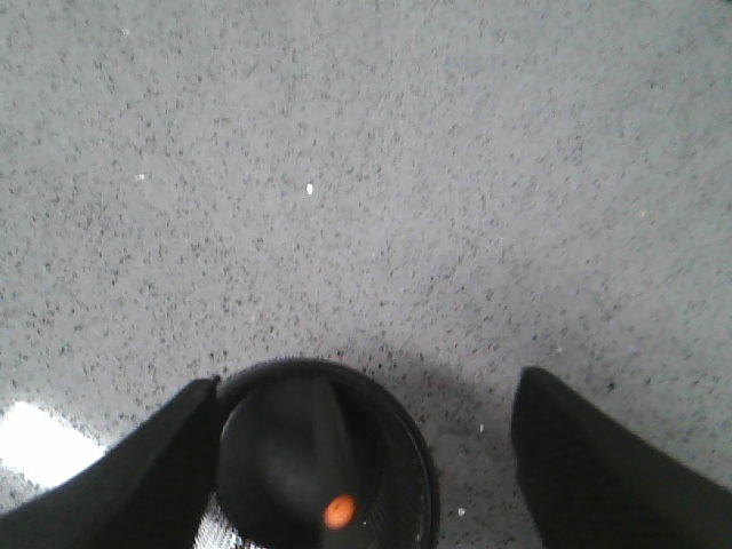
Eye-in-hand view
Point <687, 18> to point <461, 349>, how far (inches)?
10.2 inches.
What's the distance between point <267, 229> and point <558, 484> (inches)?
9.2 inches.
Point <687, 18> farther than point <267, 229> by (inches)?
2.0 inches.
